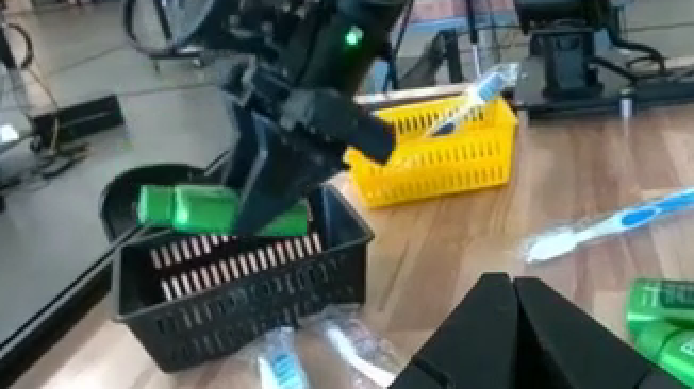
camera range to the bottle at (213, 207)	40.6 cm
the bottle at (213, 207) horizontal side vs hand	left
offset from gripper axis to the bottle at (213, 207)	left: 14.9 cm and down: 8.7 cm
